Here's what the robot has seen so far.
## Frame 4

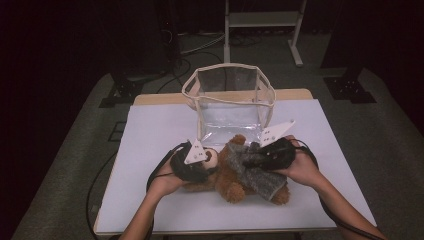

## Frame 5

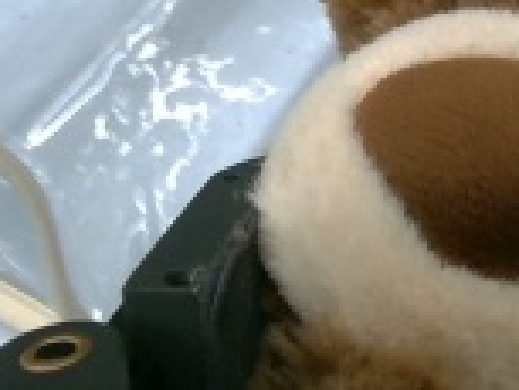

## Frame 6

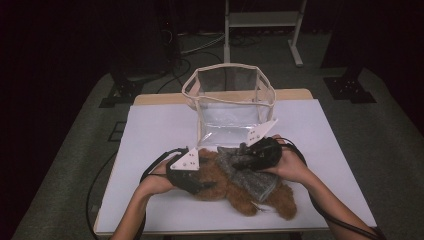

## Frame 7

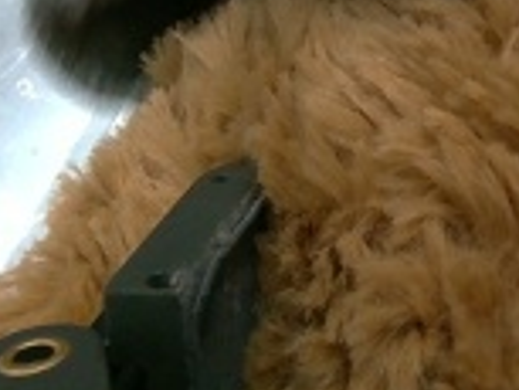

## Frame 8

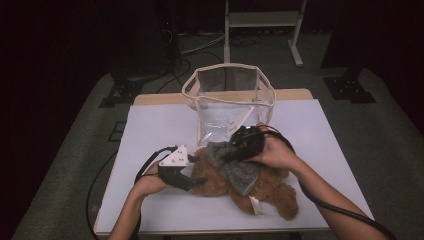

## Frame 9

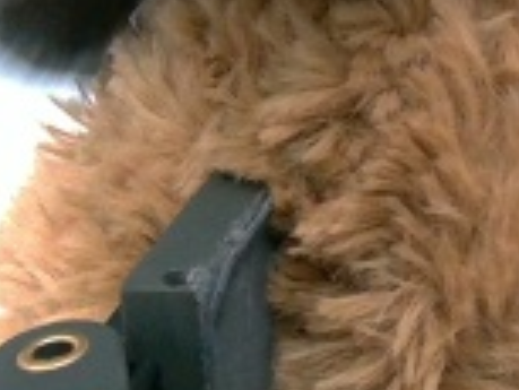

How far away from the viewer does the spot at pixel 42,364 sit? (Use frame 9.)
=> Around 0.069 m.
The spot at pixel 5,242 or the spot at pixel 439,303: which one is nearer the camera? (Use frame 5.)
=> the spot at pixel 439,303
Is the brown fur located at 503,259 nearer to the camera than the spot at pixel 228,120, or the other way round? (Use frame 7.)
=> The closer one is the brown fur located at 503,259.
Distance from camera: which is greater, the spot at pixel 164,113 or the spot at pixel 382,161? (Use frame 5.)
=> The farther one is the spot at pixel 164,113.
